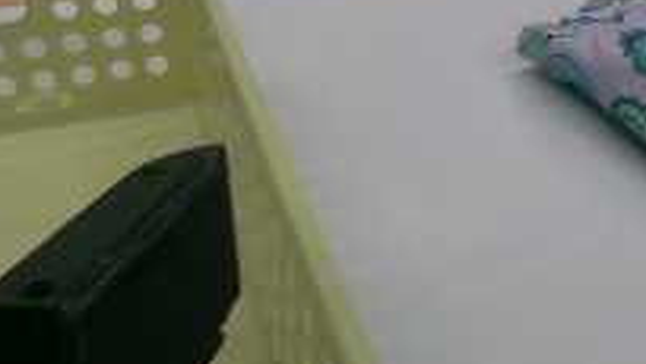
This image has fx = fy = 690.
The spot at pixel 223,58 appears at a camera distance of 22.1 cm.
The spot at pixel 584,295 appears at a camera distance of 23.9 cm.
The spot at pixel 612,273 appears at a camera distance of 24.5 cm.
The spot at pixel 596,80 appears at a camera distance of 29.8 cm.
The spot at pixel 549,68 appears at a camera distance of 33.6 cm.
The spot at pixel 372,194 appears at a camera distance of 28.6 cm.
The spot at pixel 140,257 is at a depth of 7.6 cm.
